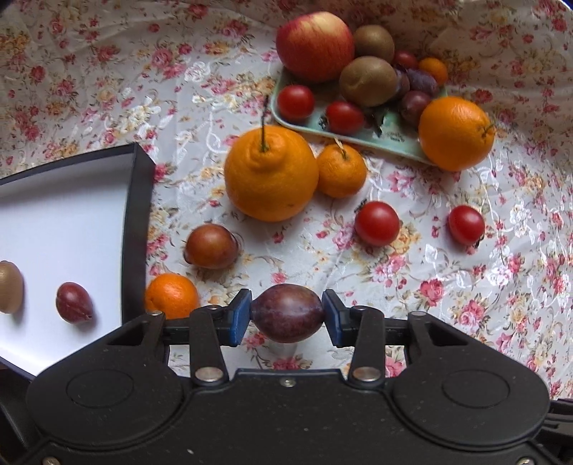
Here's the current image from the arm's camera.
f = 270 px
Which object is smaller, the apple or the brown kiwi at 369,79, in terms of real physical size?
the brown kiwi
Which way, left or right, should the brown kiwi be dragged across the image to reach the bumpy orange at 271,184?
left
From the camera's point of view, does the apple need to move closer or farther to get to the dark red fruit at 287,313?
closer
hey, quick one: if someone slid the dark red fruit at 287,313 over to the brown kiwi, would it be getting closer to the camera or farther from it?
farther
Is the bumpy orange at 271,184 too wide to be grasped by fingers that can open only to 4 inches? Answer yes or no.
no
